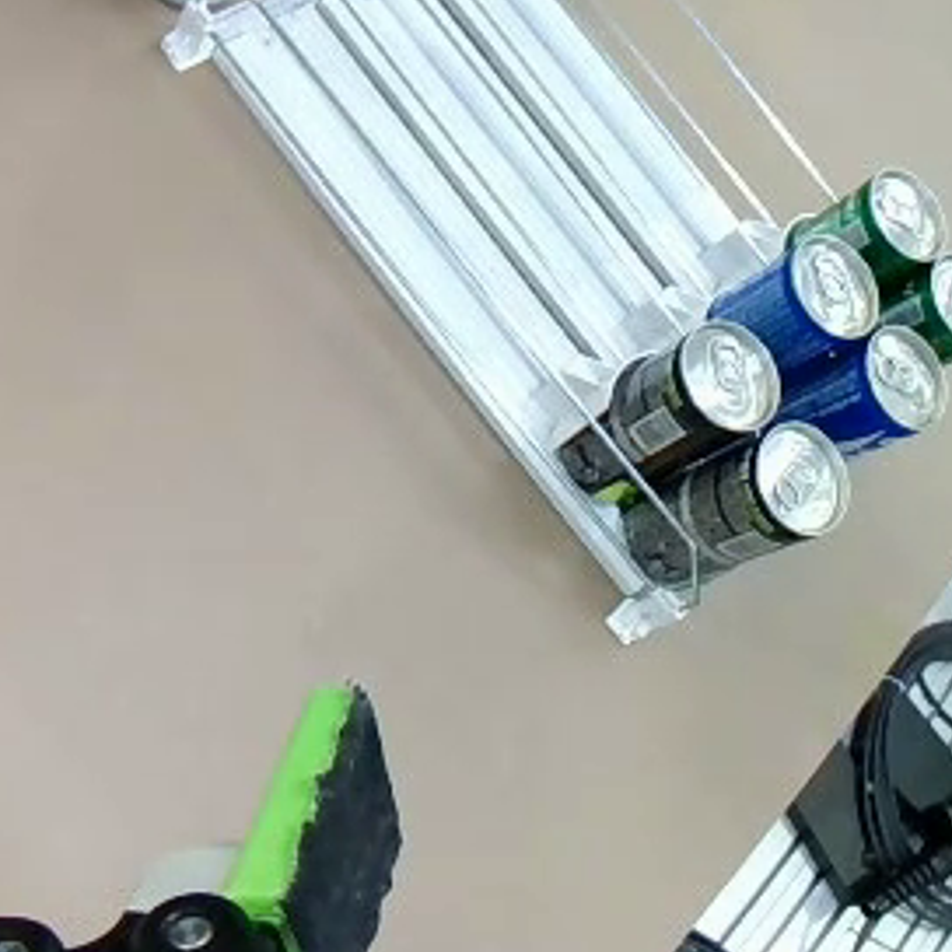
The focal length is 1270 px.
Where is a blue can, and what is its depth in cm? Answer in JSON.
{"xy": [813, 306], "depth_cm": 56.9}
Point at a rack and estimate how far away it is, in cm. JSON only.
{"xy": [533, 211], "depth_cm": 67.7}
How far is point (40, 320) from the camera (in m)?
0.515
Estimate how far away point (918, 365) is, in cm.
59.0
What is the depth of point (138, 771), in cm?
47.1
